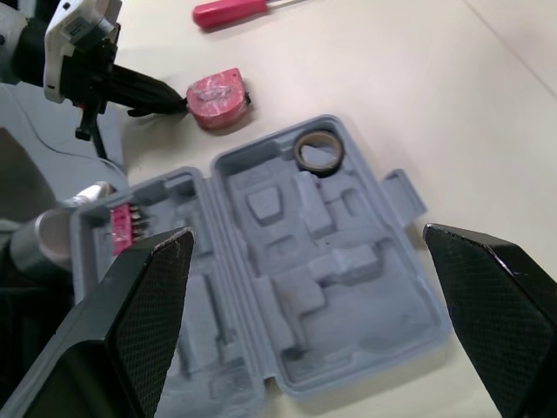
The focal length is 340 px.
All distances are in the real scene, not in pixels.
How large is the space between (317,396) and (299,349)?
3.1cm

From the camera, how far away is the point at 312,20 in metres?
0.38

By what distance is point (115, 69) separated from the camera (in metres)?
0.31

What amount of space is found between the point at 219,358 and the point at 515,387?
199 millimetres

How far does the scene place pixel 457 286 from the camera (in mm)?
85

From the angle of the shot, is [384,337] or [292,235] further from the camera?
[292,235]

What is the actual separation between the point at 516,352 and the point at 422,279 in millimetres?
180

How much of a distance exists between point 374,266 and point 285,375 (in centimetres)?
9.8

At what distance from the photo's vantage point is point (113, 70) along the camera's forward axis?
11.96 inches

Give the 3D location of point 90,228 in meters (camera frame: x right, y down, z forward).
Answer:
(-0.167, 0.017, 0.294)

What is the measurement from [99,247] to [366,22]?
350 millimetres

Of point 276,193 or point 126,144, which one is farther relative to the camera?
point 126,144

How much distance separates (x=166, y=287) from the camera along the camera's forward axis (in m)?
0.08

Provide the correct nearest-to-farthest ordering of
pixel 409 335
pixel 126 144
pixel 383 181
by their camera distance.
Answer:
1. pixel 409 335
2. pixel 383 181
3. pixel 126 144

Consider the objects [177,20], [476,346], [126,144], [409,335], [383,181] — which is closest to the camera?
[476,346]

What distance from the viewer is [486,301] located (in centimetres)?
7.3

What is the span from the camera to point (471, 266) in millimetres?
78

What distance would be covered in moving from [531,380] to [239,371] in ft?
0.65

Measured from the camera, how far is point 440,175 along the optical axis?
280 millimetres

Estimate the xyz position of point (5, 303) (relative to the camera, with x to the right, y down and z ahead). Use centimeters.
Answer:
(-23.6, 8.0, 28.8)

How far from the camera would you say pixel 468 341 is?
0.266ft

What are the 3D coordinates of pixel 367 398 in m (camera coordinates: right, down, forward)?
(0.055, 0.121, 0.218)

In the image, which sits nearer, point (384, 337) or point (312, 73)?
point (384, 337)
